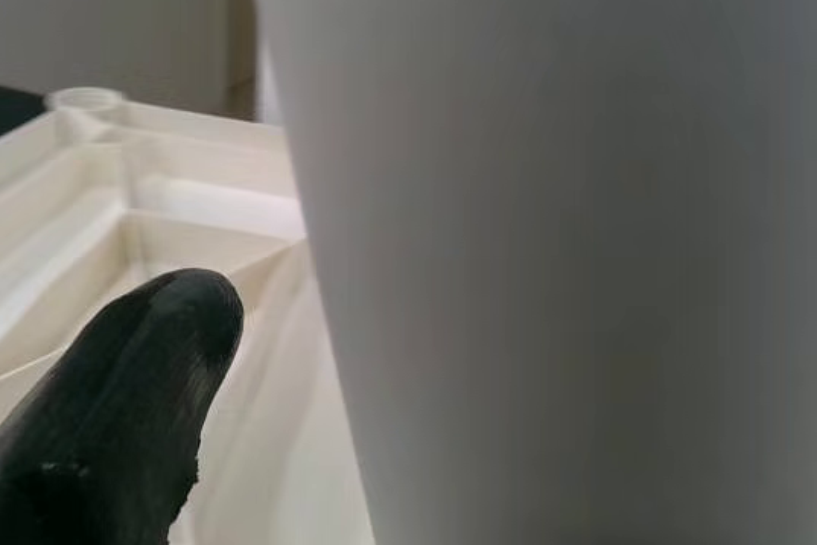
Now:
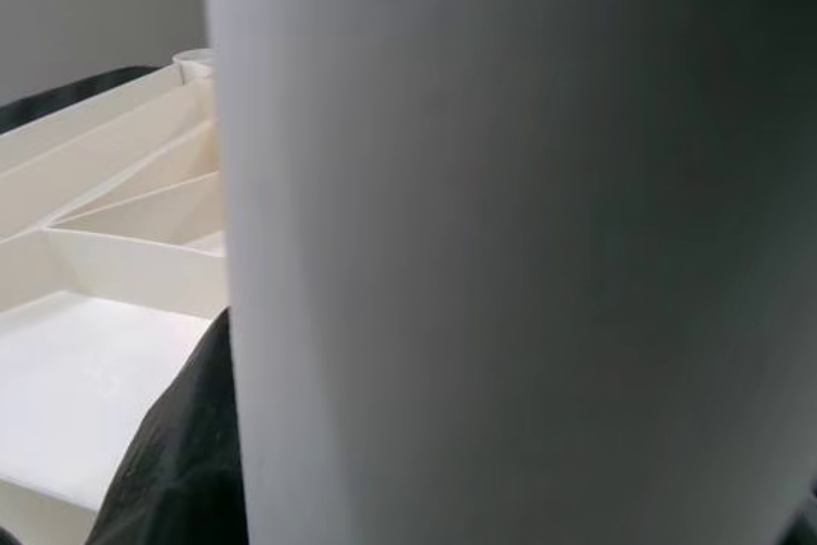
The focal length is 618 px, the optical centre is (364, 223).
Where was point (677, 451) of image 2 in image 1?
out of view
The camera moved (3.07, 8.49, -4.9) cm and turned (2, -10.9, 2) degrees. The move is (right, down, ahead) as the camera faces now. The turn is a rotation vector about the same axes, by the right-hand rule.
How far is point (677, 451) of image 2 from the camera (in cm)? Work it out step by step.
Same point in image 1: out of view, so can't triangulate
Depth by eye ≈ 5.7 cm
